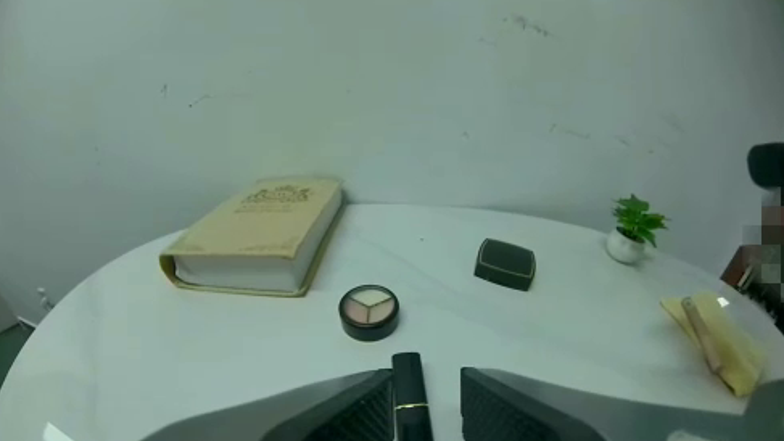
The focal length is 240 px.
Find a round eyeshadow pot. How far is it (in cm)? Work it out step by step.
Position in the image: (369, 309)
Edge pixels: (340, 313), (398, 313)
Size in pixels = 398 − 340 = 58 px
Real size ≈ 4.7 cm
Depth = focal length × real size ÷ size in pixels = 240 × 4.7 ÷ 58 = 19.4 cm
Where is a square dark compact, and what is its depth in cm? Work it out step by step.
Position in the image: (503, 263)
Edge pixels: (479, 256), (533, 272)
Size in pixels = √((533 − 479)² + (272 − 256)²) = 56 px
Real size ≈ 6.4 cm
Depth = focal length × real size ÷ size in pixels = 240 × 6.4 ÷ 56 = 27.4 cm
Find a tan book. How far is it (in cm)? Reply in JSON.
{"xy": [263, 240], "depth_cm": 20.2}
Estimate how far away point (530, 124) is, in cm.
36.6
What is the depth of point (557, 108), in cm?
35.4
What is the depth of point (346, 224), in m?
0.340
